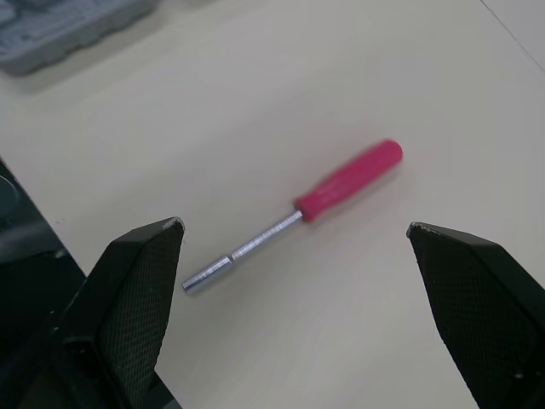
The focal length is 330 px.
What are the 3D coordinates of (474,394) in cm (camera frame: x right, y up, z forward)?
(4.4, -4.1, 7.2)

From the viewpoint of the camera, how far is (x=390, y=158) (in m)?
0.226

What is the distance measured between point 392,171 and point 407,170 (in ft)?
0.038

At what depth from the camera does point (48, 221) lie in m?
0.202

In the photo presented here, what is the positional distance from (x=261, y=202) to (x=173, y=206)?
2.22 inches

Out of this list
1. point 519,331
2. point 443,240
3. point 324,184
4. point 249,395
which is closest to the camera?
point 519,331

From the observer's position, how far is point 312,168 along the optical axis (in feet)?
0.759

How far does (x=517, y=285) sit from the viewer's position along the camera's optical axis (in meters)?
0.064

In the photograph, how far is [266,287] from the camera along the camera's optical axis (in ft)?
0.691

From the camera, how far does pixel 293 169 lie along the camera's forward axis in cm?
22.9

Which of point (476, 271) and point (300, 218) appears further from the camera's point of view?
point (300, 218)

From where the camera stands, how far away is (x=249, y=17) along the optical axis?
0.811 feet

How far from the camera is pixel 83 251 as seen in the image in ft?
0.659

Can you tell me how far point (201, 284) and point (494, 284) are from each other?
0.547ft

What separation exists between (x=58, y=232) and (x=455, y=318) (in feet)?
0.702

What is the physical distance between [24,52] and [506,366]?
0.892 feet

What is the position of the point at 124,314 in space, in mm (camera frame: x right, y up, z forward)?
(-28, -20, 62)

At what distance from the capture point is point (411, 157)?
244 millimetres

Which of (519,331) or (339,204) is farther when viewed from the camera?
(339,204)

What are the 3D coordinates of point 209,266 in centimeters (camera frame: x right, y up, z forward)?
(-3.9, -3.6, 20.4)

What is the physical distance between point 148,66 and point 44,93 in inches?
2.67

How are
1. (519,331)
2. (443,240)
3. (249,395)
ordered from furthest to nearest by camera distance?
1. (249,395)
2. (443,240)
3. (519,331)

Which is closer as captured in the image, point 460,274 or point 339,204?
point 460,274
